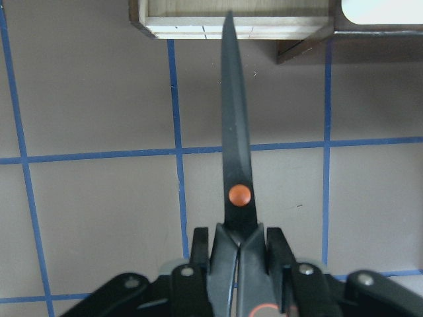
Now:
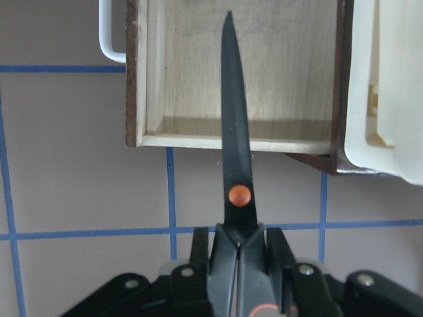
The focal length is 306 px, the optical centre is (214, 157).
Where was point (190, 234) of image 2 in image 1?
[196, 154]
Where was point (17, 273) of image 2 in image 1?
[30, 196]
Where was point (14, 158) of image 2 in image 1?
[22, 82]
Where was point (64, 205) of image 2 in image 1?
[72, 128]
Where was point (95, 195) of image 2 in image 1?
[102, 117]
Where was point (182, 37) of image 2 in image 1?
out of view
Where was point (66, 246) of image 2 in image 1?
[76, 169]
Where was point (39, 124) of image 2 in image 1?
[44, 47]
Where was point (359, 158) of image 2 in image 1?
[356, 11]
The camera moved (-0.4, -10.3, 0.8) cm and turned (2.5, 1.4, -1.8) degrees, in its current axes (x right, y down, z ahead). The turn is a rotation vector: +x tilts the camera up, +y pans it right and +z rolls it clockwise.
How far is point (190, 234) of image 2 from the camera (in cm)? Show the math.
Same point in image 1: (196, 154)
Lens distortion: small
With the camera's turn undone = (196, 154) rotated by (-2.5, -1.4, 1.8) degrees = (188, 167)
Parallax in y = 167 - 234 = -67 px
Pixels from centre = 167 - 157 = 10 px
Depth = (focal length * move down - pixels from centre * move ahead) / parallax = (306 * (-10.3) - 10 * 0.8) / (-67) = (-3151.8 - 8) / (-67) = -3159.8 / (-67) = 47.2 cm
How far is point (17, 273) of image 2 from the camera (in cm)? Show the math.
Same point in image 1: (30, 196)
Lens distortion: small
With the camera's turn undone = (30, 196) rotated by (-2.5, -1.4, 1.8) degrees = (17, 204)
Parallax in y = 204 - 273 = -69 px
Pixels from centre = 204 - 157 = 47 px
Depth = (focal length * move down - pixels from centre * move ahead) / parallax = (306 * (-10.3) - 47 * 0.8) / (-69) = (-3151.8 - 37.6) / (-69) = -3189.4 / (-69) = 46.2 cm
